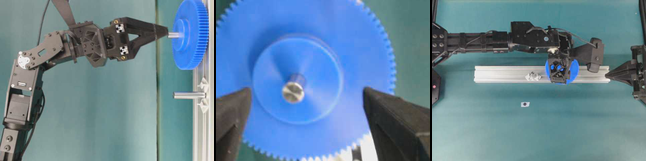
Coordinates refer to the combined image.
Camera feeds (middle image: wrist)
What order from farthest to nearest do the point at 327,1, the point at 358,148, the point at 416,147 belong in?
the point at 358,148
the point at 327,1
the point at 416,147

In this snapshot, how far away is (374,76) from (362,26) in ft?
0.106

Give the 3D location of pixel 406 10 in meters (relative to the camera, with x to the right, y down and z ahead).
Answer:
(0.063, -0.052, 0.246)

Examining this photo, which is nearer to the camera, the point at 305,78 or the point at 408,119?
the point at 408,119

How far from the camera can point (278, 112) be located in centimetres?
21.0

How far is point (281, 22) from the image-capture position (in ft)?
0.663

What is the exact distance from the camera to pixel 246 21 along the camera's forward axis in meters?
0.204

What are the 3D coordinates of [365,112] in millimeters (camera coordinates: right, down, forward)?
(20, 15, 157)

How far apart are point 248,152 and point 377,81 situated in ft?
0.468

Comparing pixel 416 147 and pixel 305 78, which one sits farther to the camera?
pixel 305 78

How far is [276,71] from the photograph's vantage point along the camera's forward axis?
20.2 cm

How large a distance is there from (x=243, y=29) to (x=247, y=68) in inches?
0.98

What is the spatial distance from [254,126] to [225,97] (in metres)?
0.084

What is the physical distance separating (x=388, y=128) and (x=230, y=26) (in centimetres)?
12.9

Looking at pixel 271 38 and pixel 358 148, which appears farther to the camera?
pixel 358 148

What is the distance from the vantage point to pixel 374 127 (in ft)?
0.473

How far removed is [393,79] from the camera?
0.210 meters

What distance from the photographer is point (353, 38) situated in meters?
0.203

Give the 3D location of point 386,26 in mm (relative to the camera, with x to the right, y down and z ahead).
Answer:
(48, -41, 251)

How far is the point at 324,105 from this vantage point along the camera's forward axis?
20.8cm

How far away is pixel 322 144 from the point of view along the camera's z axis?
22.6 cm

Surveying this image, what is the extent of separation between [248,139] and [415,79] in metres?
0.137

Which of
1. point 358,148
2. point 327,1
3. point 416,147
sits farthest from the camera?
point 358,148
